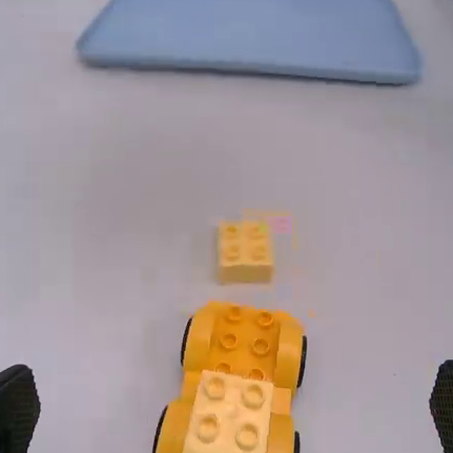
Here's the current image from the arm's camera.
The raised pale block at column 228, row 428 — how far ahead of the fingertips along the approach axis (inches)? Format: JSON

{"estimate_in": 1.7}

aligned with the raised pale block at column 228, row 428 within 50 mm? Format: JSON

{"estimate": false}

